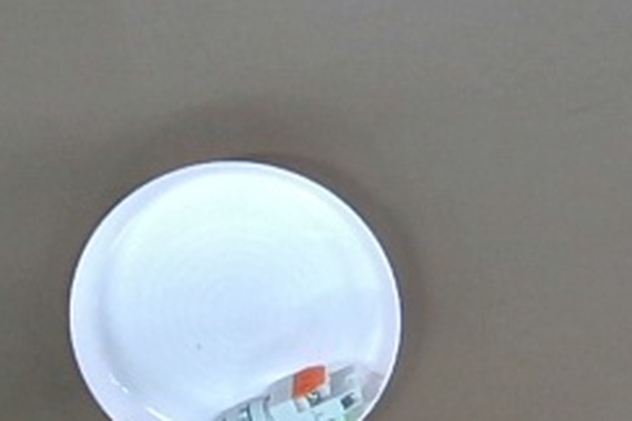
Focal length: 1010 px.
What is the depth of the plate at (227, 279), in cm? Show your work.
True size ≈ 18.3 cm
Edges: (71, 317), (399, 317)
Apparent size = 399 − 71 = 328 px
Depth = focal length × true size / apparent size = 1010 × 18.3 / 328 = 56.4 cm
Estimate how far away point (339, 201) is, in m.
0.549
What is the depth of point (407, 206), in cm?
56.8
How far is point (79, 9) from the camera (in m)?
0.534
